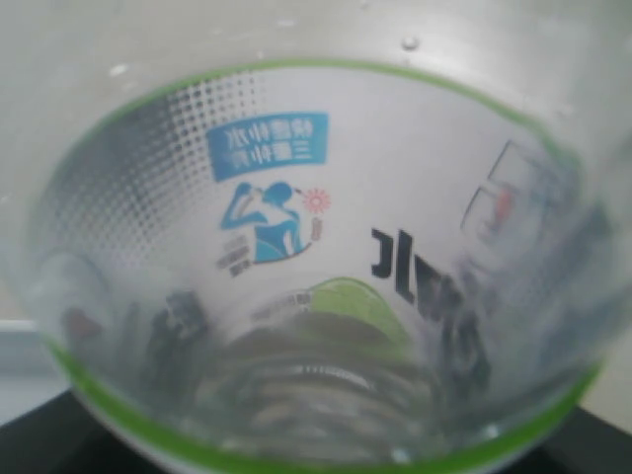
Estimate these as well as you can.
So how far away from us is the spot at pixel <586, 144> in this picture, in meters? 0.302
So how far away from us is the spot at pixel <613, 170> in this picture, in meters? 0.285
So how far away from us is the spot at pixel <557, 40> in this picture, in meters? 0.411
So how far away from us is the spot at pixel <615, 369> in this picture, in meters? 0.188
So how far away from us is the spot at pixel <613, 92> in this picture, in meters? 0.349
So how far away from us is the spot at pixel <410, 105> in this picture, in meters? 0.324
